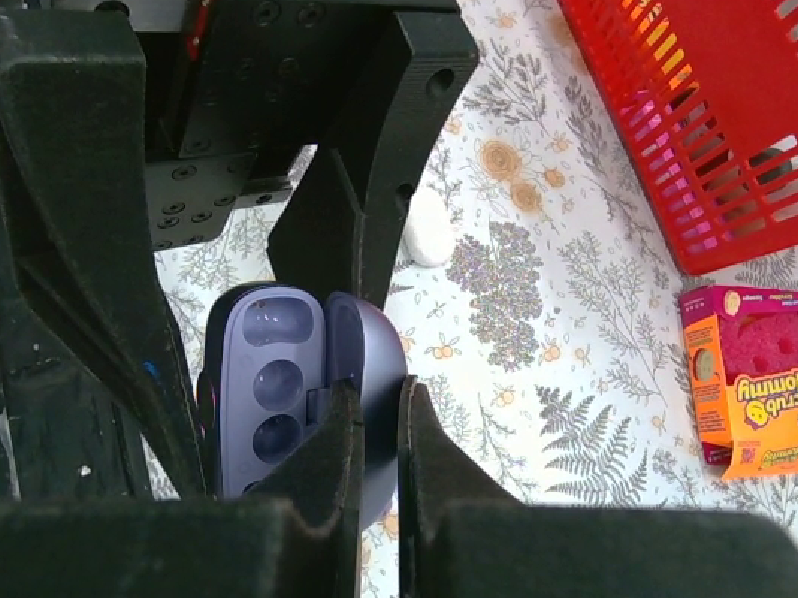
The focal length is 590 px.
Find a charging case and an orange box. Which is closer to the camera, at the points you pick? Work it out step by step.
Charging case: pixel (278, 349), depth ~ 14.6 cm
Orange box: pixel (764, 423), depth ~ 47.8 cm
Compare the depths: 14.6 < 47.8
Closer: charging case
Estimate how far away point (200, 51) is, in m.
0.117
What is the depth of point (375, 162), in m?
0.145
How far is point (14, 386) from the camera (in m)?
0.382
